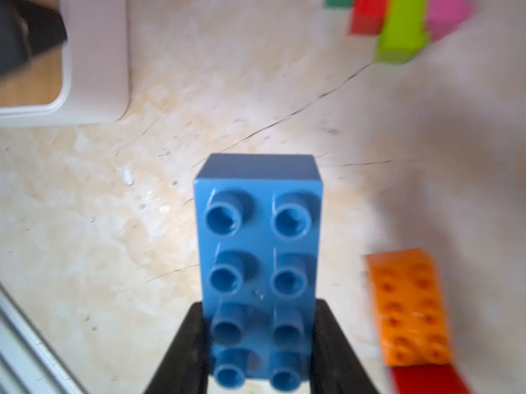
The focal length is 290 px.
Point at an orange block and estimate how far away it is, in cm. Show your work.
Pixel: (412, 319)
Opposite edges: (375, 314), (441, 303)
Apparent span = sqrt((441 - 375)^2 + (314 - 303)^2) = 67 px
Physical span ≈ 3.2 cm
Distance = focal length * physical span / apparent span = 290 * 3.2 / 67 = 13.9 cm
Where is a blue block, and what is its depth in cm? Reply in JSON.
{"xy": [257, 192], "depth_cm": 7.1}
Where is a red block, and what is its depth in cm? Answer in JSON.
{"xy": [371, 4], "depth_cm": 16.8}
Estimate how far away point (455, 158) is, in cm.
18.8
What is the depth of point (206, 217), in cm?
7.1
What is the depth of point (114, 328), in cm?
24.1
